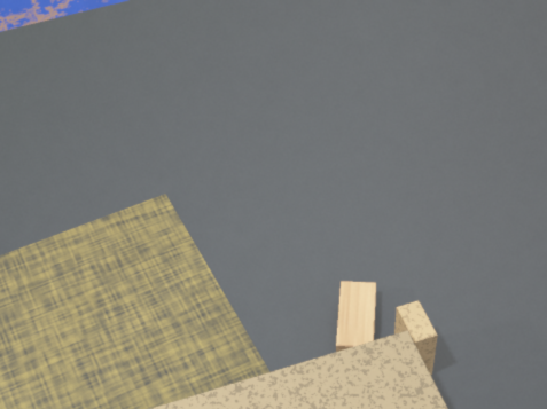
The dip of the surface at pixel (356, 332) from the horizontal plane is 0 degrees.
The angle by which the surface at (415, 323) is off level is 0 degrees.
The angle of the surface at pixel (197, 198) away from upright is 90 degrees.
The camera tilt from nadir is 43 degrees.
